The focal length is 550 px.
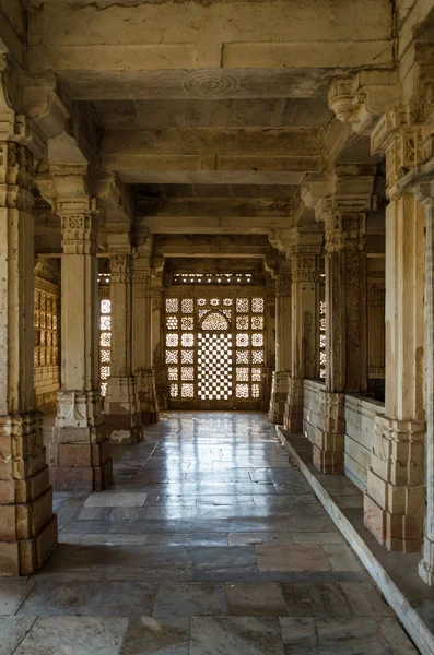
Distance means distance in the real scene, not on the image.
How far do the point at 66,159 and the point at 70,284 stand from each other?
1476mm

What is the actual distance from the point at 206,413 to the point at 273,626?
11.3 m

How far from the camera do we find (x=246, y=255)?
13.3 metres

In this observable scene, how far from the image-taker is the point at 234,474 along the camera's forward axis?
7531mm

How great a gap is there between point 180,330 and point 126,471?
8.54m

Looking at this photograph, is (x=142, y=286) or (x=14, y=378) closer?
(x=14, y=378)

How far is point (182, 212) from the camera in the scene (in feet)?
32.5

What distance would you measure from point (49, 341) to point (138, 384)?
5092 millimetres

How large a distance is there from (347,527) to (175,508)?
1886 millimetres

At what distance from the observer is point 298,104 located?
20.2 feet

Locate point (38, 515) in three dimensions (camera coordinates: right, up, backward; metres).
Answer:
(-1.43, -1.51, -4.43)

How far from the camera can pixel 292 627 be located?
3.44m

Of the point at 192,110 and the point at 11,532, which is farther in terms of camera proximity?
the point at 192,110

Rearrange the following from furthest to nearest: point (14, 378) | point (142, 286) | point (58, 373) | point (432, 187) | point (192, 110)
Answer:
point (58, 373) > point (142, 286) > point (192, 110) > point (14, 378) > point (432, 187)

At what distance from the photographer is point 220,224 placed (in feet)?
33.4

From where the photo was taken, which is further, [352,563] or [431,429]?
[352,563]

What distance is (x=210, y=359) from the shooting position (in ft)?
52.6

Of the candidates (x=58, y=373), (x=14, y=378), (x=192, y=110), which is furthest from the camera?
(x=58, y=373)

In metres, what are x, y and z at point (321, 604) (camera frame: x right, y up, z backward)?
(0.71, -1.87, -3.73)

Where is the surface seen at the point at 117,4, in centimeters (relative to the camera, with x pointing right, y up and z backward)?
(-80, 260, -445)

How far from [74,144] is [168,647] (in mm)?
4801

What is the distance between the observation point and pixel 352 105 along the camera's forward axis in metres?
4.59

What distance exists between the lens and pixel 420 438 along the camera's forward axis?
4.30m
